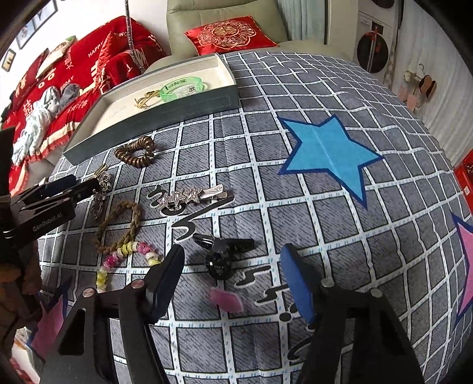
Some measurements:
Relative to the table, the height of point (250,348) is 0.0 cm.
